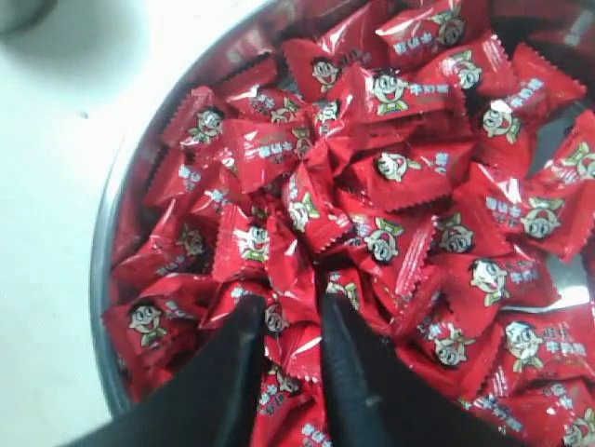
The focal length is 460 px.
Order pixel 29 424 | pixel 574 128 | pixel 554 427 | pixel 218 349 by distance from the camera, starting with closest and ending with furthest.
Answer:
1. pixel 218 349
2. pixel 554 427
3. pixel 574 128
4. pixel 29 424

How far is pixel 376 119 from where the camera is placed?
167 mm

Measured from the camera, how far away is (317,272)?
0.549 ft

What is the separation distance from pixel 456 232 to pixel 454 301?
2.5 cm

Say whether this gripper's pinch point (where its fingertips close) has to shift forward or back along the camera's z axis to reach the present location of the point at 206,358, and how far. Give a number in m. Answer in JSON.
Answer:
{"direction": "back", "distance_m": 0.035}

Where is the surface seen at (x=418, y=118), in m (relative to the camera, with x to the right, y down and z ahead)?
(0.044, -0.031, 0.166)

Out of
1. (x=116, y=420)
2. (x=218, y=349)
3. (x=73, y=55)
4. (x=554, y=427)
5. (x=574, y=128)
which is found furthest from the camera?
(x=73, y=55)

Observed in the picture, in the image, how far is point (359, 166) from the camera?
166 millimetres

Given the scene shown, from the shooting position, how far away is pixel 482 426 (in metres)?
0.064

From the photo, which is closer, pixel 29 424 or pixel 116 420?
pixel 116 420

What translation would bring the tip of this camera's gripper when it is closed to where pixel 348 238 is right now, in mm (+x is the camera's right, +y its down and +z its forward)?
(19, -20, 41)

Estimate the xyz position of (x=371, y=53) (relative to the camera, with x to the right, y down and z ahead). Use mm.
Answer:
(31, -62, 190)

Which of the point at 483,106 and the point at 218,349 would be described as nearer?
the point at 218,349

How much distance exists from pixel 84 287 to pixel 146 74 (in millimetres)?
110

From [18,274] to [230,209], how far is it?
0.439 ft

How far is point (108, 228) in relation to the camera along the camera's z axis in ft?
0.608

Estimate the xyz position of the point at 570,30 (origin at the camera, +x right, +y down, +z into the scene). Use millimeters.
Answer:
(96, -61, 161)

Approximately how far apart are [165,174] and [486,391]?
0.148m

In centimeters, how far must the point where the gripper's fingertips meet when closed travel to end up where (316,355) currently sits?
5.8

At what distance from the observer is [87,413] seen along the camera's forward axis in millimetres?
218

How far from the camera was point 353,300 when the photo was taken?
0.110m

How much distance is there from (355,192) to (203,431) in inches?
4.66

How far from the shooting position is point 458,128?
6.76 inches

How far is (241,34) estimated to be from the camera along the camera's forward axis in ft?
0.607

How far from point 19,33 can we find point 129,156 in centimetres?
13.5

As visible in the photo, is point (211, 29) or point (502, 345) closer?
point (502, 345)

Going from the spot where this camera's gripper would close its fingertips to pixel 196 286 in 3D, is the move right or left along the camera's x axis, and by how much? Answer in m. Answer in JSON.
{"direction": "left", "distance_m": 0.039}
